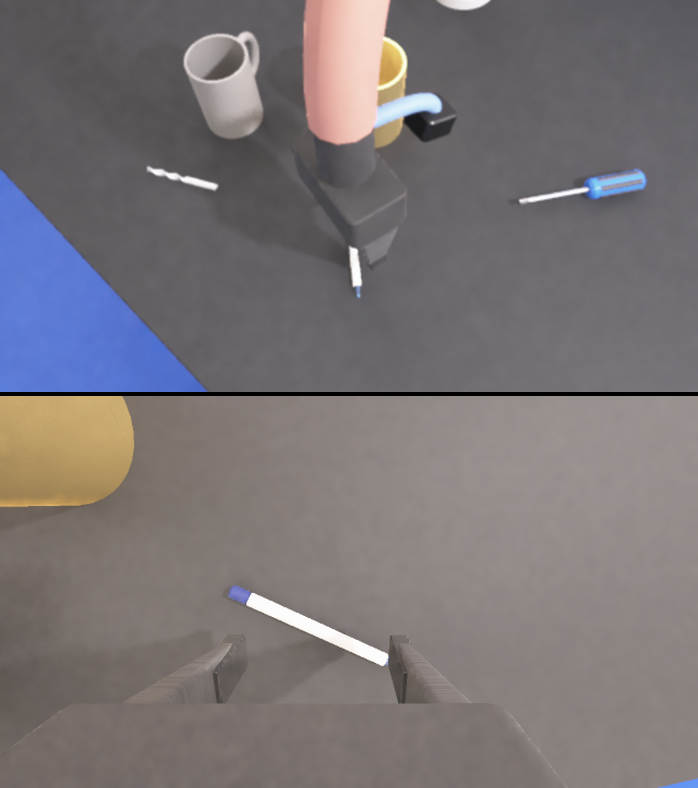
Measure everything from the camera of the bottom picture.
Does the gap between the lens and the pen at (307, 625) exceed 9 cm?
Yes

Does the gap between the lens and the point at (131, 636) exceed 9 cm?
Yes

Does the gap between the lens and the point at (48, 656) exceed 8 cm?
Yes

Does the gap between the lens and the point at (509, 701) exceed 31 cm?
No

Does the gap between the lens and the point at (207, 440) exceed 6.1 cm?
Yes

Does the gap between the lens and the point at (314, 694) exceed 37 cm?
No

